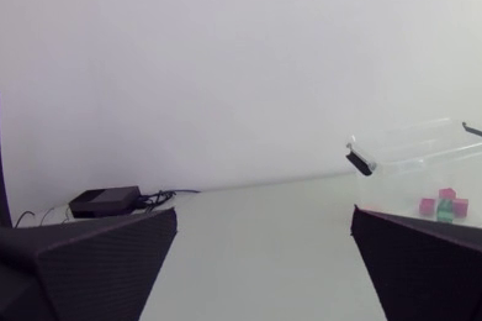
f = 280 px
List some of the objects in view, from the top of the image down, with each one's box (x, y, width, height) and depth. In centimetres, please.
- pink cube: [419, 198, 16, 18], 38.1 cm
- pink cube: [452, 199, 16, 20], 38.9 cm
- green cube: [438, 199, 16, 17], 38.5 cm

